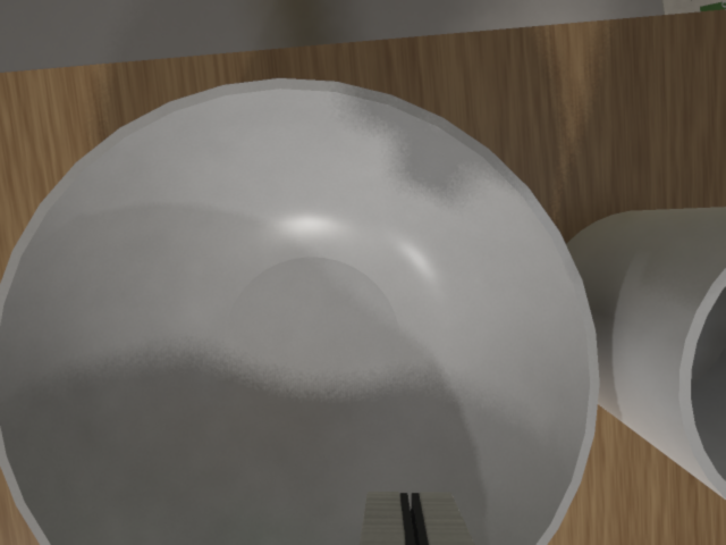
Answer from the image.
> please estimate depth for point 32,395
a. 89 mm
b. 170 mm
b
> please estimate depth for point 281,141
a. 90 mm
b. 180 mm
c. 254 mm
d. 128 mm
b
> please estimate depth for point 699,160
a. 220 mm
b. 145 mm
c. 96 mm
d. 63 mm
a
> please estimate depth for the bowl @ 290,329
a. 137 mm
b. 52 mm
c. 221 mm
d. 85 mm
c
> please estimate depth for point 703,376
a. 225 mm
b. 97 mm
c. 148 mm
a
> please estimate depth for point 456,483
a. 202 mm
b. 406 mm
a
